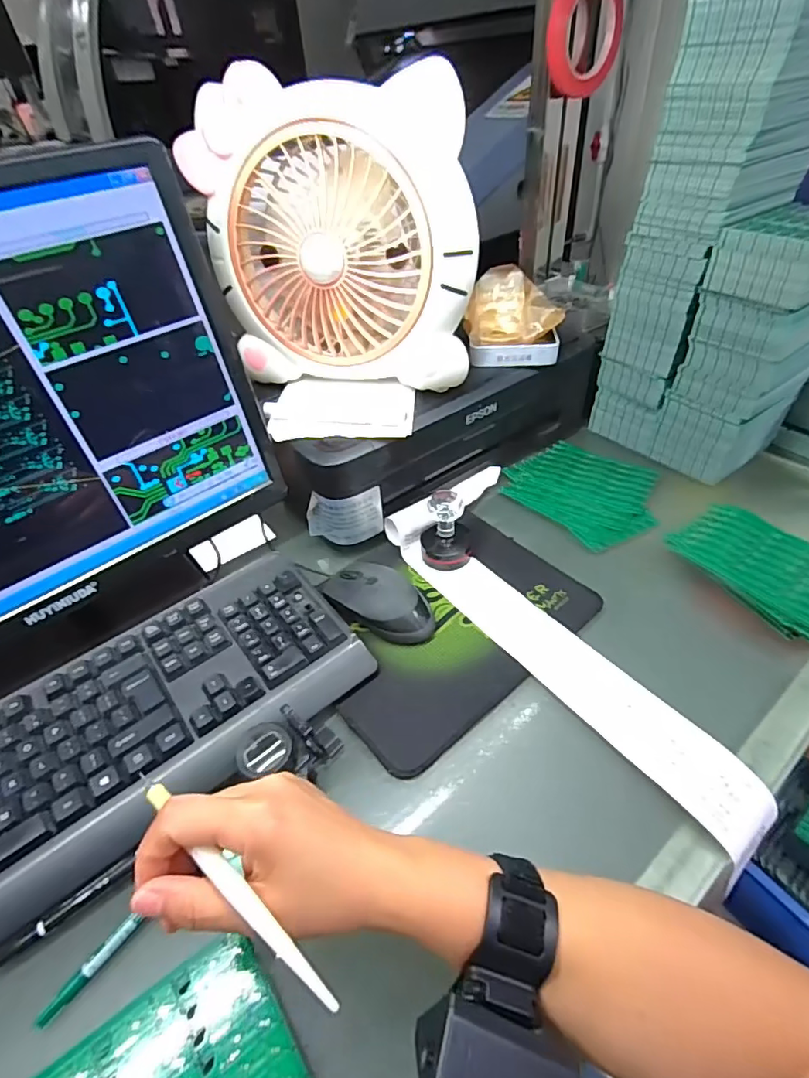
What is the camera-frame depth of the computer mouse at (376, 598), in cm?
47.8
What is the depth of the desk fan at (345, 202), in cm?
50.4
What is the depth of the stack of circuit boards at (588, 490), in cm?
60.4
